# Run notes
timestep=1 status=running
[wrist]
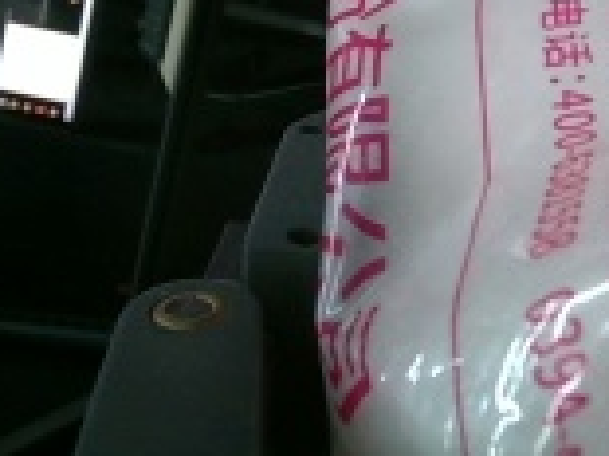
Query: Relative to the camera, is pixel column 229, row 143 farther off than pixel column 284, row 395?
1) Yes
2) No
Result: 1
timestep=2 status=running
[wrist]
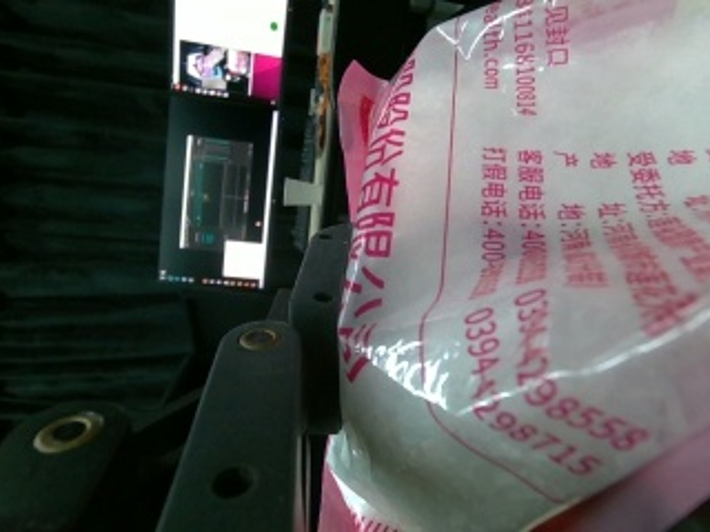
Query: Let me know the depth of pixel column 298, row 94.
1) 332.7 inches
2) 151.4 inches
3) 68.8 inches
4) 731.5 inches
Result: 3
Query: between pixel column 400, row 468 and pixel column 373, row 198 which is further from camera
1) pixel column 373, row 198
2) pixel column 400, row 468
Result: 1
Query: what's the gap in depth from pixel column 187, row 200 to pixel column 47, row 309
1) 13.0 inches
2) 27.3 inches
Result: 1
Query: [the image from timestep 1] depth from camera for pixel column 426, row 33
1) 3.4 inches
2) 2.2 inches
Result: 1
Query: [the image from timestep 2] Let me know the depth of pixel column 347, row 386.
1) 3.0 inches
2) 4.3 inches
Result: 1
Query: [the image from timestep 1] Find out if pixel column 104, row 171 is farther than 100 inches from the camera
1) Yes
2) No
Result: 2
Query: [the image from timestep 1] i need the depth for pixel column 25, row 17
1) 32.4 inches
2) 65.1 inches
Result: 2
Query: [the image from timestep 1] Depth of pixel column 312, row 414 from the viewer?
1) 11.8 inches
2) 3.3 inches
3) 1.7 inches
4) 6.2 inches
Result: 2
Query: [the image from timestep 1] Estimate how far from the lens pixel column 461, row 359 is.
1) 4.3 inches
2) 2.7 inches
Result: 2
